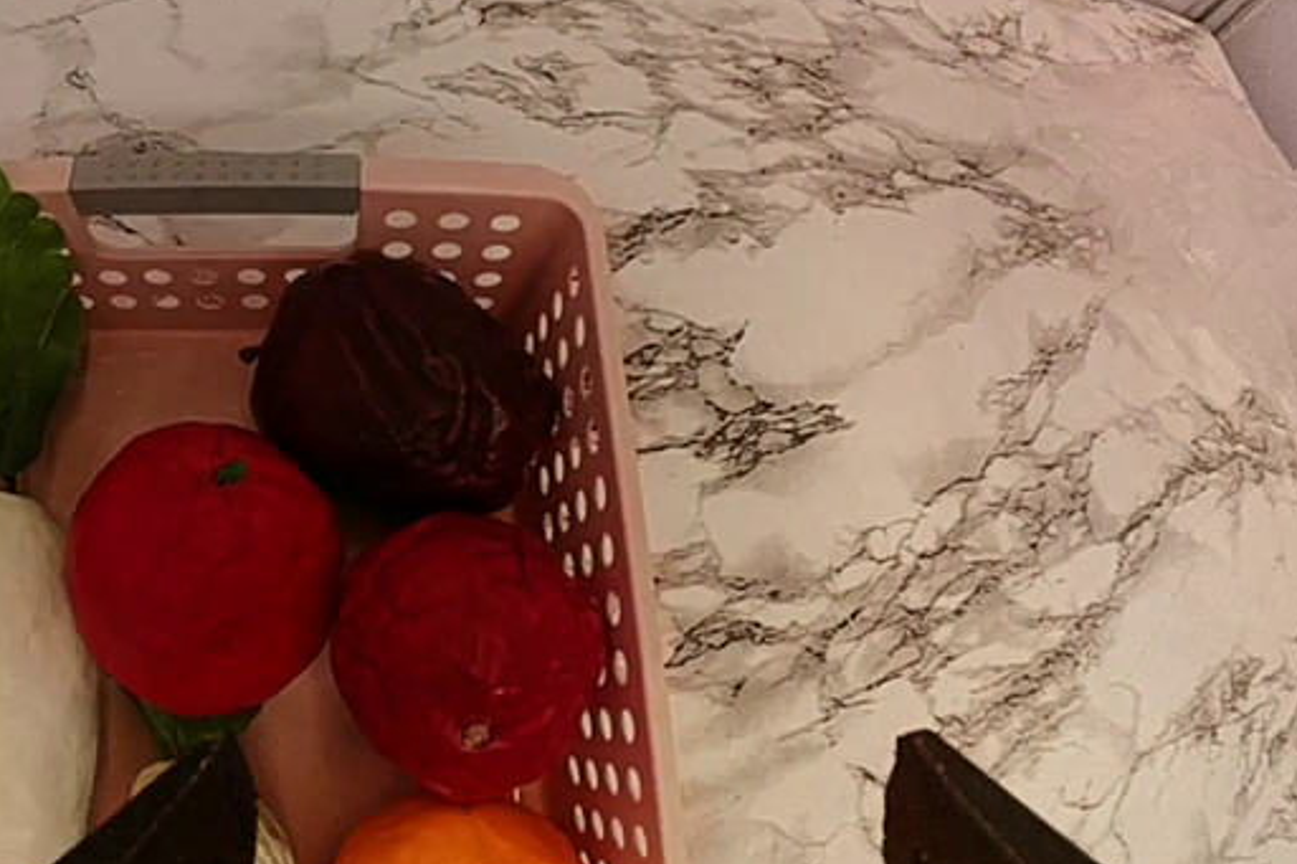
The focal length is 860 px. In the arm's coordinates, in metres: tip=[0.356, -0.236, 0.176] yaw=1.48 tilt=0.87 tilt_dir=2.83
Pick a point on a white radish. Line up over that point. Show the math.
White radish: at (3, 670)
Where the gripper would land: (467, 750)
Gap right in the image ≈ -0.117 m
Gap up in the image ≈ 0.008 m
Image right, in the arm's axes = (cos(yaw), sin(yaw)) = (cos(1.48), sin(1.48)) = (0.091, 0.996)
Image up, in the arm's axes = (-sin(yaw), cos(yaw)) = (-0.996, 0.091)
Move = gap right · image right + gap up · image up = -0.117 · (0.091, 0.996) + 0.008 · (-0.996, 0.091) = (-0.019, -0.116) m
Goal = tip + move = (0.356, -0.236) + (-0.019, -0.116) = (0.337, -0.352) m
Length of the move = √((-0.019)² + (-0.116)²) = 0.118 m
Lined up before moving (within 0.02 m)? 0.118 ≥ 0.02, so no
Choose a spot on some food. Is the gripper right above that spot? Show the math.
Food: at (467, 652)
Where the gripper would land: (467, 750)
Gap right in the image ≈ -0.001 m
Gap up in the image ≈ 0.022 m
Image right, in the arm's axes = (cos(yaw), sin(yaw)) = (cos(1.48), sin(1.48)) = (0.091, 0.996)
Image up, in the arm's axes = (-sin(yaw), cos(yaw)) = (-0.996, 0.091)
Move = gap right · image right + gap up · image up = -0.001 · (0.091, 0.996) + 0.022 · (-0.996, 0.091) = (-0.022, 0.001) m
Goal = tip + move = (0.356, -0.236) + (-0.022, 0.001) = (0.334, -0.235) m
Length of the move = √((-0.022)² + 0.001²) = 0.022 m
Lined up (within 0.02 m)? 0.022 ≥ 0.02, so no
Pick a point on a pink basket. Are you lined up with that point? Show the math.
Pink basket: at (510, 229)
Where the gripper would land: (467, 750)
Gap right in the image ≈ 0.011 m
Gap up in the image ≈ 0.138 m
Image right, in the arm's axes = (cos(yaw), sin(yaw)) = (cos(1.48), sin(1.48)) = (0.091, 0.996)
Image up, in the arm's axes = (-sin(yaw), cos(yaw)) = (-0.996, 0.091)
Move = gap right · image right + gap up · image up = 0.011 · (0.091, 0.996) + 0.138 · (-0.996, 0.091) = (-0.136, 0.024) m
Goal = tip + move = (0.356, -0.236) + (-0.136, 0.024) = (0.220, -0.212) m
Length of the move = √((-0.136)² + 0.024²) = 0.138 m
Lined up (within 0.02 m)? 0.138 ≥ 0.02, so no
